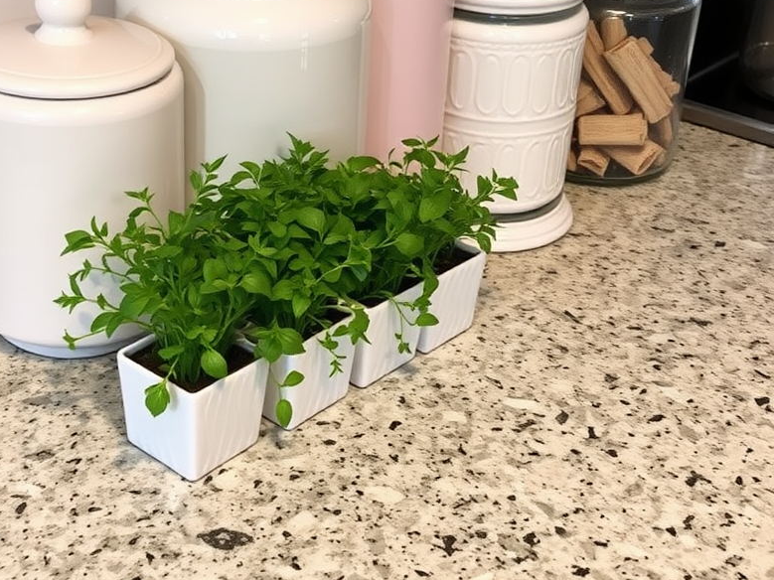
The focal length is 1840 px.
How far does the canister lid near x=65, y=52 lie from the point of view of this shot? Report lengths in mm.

The camera is 1053 mm from the canister lid near x=65, y=52.

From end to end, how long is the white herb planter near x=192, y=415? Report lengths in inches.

Roughly 2.9 in at its longest.

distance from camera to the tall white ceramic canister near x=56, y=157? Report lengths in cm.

It's 102.7 cm away.

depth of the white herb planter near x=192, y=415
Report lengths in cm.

It's 98.5 cm away.

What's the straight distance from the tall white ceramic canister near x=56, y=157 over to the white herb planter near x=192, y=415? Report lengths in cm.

I'd say 16.5 cm.

